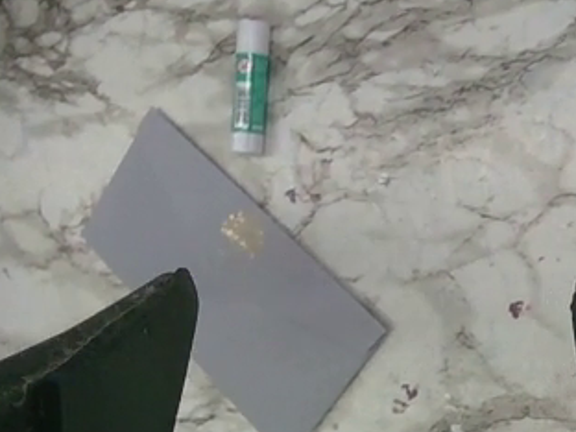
> Need depth of the spot at (573, 379) from the camera.
around 359 millimetres
> What's the straight distance from the spot at (573, 379) over to the spot at (477, 122)?
around 146 millimetres
> Work out which of the spot at (163, 325) and the spot at (72, 368) is closer to the camera.
the spot at (72, 368)
> Compute the norm of the vector from the spot at (567, 58) to the spot at (499, 209).
around 88 millimetres
> Could you estimate how far the spot at (499, 209) is from the camera?
around 379 millimetres
> Please give distance of the spot at (163, 325) from the spot at (346, 28).
around 324 millimetres
> Estimate depth: the spot at (346, 28).
around 428 millimetres
> From the camera, how far is the spot at (567, 58)?
around 359 millimetres
